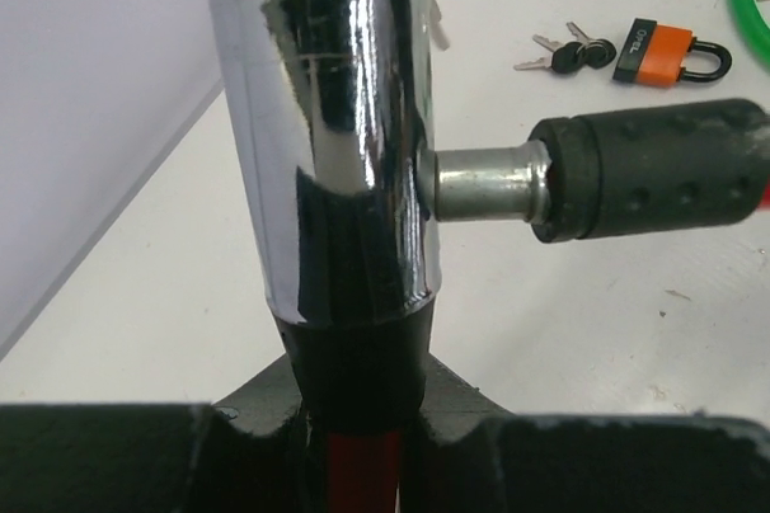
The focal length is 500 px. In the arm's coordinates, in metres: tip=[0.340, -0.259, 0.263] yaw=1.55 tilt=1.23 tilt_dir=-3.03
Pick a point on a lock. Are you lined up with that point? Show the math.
Lock: at (656, 48)
Where the gripper would land if lowered vertically: (485, 385)
Error right in the image ≈ 0.144 m
Error up in the image ≈ 0.234 m
Image right, in the arm's axes = (cos(yaw), sin(yaw)) = (cos(1.55), sin(1.55)) = (0.021, 1.000)
Image up, in the arm's axes = (-sin(yaw), cos(yaw)) = (-1.000, 0.021)
Move = error right × image right + error up × image up = 0.144 × (0.021, 1.000) + 0.234 × (-1.000, 0.021) = (-0.231, 0.149) m
Target = tip + move = (0.340, -0.259) + (-0.231, 0.149) = (0.109, -0.110) m
Distance to move = √((-0.231)² + 0.149²) = 0.275 m
Lined up (within 0.02 m)? 0.275 ≥ 0.02, so no
